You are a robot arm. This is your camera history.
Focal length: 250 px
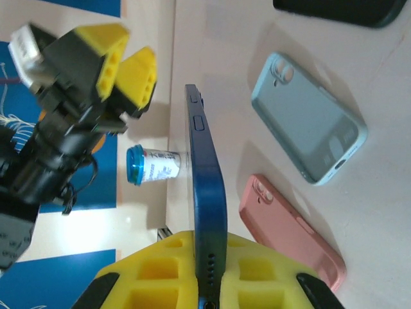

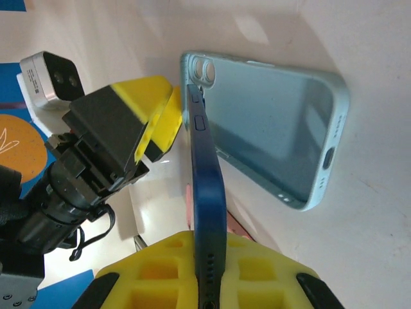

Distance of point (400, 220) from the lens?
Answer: 10.3cm
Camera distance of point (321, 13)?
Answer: 11.3cm
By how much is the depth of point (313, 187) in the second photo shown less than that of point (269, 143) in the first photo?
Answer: 17.9cm
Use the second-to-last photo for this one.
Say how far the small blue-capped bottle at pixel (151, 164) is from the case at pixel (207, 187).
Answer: 51.2cm
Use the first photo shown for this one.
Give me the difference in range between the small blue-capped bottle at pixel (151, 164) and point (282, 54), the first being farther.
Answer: 27.3cm
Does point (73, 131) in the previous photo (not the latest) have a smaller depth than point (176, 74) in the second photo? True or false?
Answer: true
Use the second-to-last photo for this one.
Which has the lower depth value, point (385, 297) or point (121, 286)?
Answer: point (121, 286)
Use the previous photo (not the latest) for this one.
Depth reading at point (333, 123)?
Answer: 22.6cm
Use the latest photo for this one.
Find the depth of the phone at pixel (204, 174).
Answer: 6.7cm
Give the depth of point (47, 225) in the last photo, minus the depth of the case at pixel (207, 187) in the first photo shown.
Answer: 15.5cm
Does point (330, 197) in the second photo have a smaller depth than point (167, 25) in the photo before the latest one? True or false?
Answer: true
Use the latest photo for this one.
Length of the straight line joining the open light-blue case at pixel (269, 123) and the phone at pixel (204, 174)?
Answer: 10.0cm
